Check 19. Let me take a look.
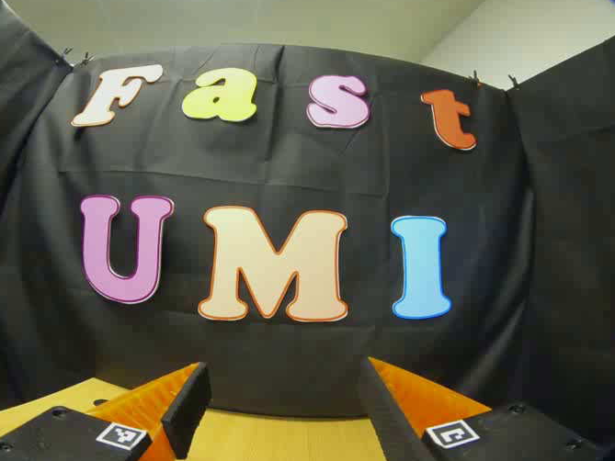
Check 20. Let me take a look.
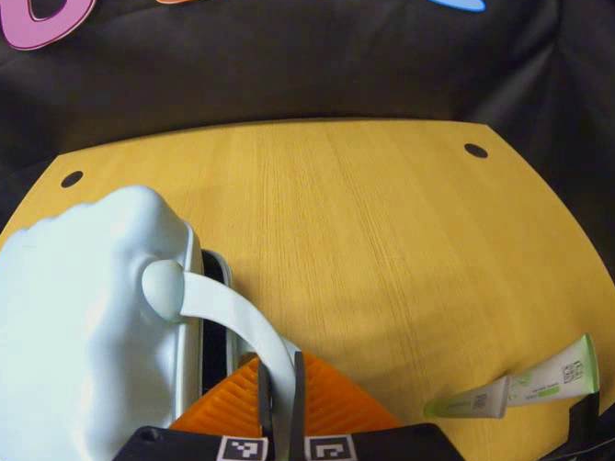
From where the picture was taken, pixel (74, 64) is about 0.34 m away.
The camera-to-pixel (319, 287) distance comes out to 0.32 m.
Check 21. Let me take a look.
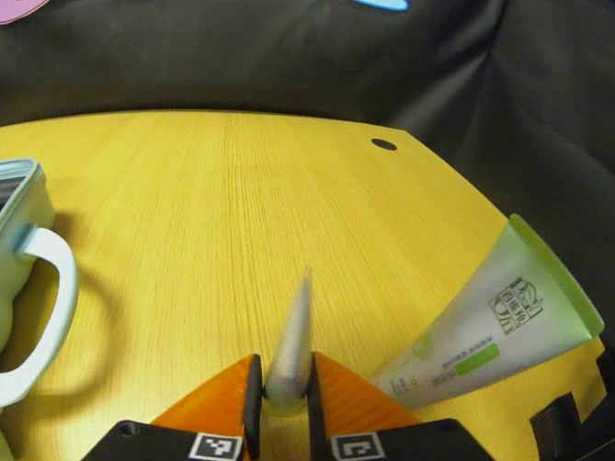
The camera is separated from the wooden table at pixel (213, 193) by 0.31 m.
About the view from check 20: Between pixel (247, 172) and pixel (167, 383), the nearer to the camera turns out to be pixel (167, 383).
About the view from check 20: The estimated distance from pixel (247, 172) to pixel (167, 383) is 0.38 m.
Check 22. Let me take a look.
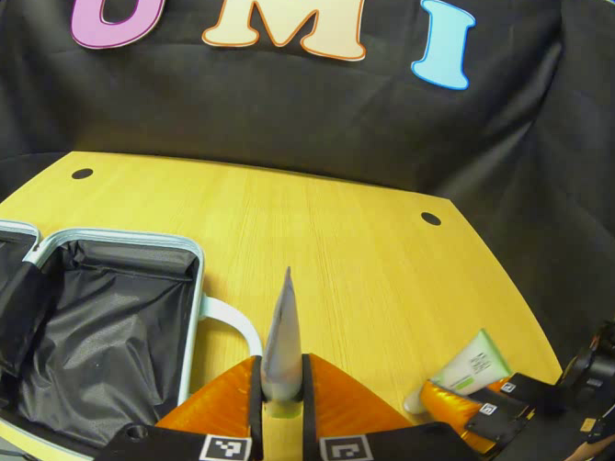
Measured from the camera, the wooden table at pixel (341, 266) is 0.46 m away.
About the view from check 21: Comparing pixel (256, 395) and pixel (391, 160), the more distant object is pixel (391, 160).
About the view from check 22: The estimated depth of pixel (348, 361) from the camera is 0.31 m.
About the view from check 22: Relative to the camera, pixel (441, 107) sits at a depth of 0.60 m.
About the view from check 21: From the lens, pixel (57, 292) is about 0.16 m away.
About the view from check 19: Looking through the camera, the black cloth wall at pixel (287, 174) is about 0.71 m away.
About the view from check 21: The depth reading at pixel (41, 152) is 0.31 m.
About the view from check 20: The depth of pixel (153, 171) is 0.45 m.
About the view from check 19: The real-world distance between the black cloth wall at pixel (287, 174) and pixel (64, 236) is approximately 0.66 m.
